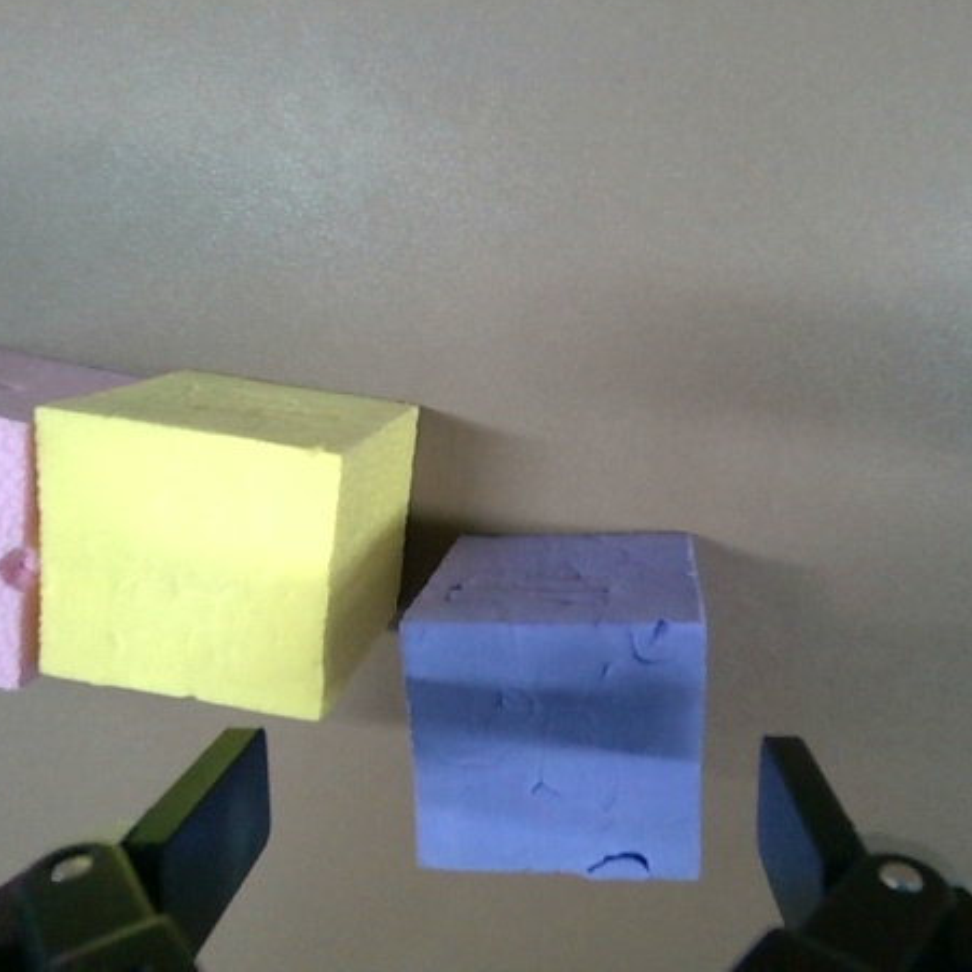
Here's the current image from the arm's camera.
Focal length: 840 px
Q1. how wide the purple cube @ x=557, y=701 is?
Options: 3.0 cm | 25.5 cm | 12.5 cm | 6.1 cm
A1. 6.1 cm

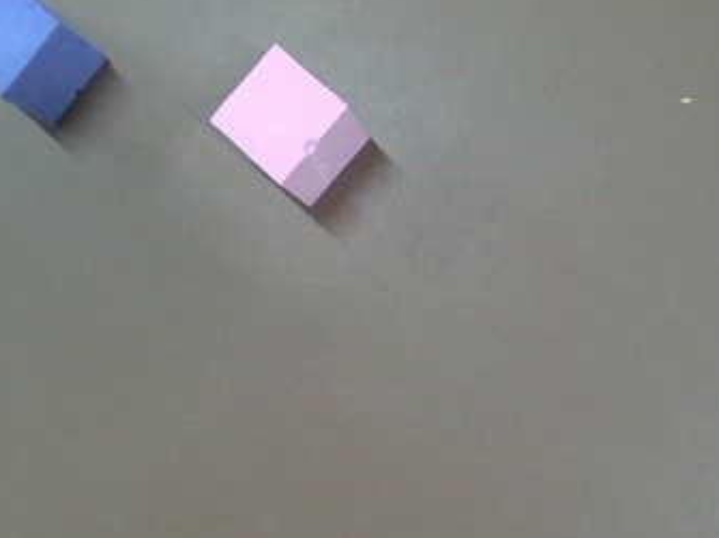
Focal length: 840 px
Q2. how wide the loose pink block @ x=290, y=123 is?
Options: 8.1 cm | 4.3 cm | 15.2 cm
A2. 8.1 cm

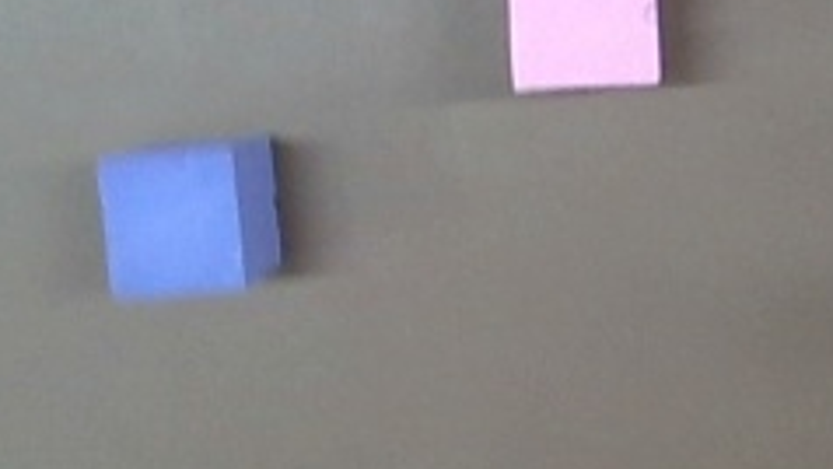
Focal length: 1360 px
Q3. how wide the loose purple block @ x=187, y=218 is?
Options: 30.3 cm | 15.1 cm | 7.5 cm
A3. 7.5 cm

